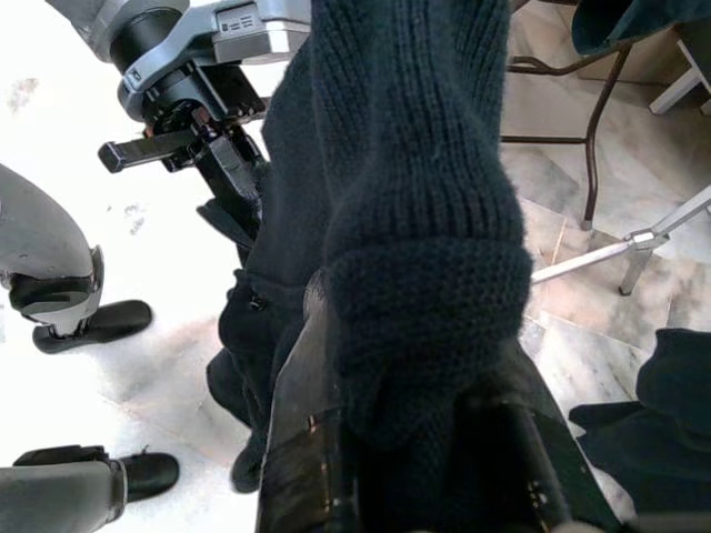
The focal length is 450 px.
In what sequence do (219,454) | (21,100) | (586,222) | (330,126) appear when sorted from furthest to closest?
1. (586,222)
2. (21,100)
3. (219,454)
4. (330,126)

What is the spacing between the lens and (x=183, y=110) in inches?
8.48

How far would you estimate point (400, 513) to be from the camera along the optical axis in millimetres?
56

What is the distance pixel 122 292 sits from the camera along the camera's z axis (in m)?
0.793

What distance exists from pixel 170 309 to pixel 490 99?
832mm

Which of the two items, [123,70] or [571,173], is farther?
[571,173]

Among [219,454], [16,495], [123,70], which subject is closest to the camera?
[123,70]

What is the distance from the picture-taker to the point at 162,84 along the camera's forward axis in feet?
0.680

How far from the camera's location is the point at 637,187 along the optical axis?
3.920 ft

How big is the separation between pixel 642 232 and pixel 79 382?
100.5 cm

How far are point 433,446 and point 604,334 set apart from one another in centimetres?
108.6

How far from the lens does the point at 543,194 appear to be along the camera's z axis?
1.109 m

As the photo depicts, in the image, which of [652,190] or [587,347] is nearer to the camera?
[587,347]

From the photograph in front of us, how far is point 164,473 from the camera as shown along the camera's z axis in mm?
685

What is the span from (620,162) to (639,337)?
1.626 ft

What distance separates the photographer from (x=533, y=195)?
3.612ft

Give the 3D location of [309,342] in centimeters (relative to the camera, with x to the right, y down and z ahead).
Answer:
(-0.8, 1.3, 7.0)

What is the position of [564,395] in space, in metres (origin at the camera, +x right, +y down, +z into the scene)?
(0.427, 0.285, 0.921)

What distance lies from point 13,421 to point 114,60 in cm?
70.9

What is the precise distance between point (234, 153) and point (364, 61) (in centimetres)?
18.0

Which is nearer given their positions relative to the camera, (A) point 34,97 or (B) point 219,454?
(B) point 219,454

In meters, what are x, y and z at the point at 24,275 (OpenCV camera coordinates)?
(-0.325, 0.018, 0.432)

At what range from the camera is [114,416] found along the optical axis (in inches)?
28.15
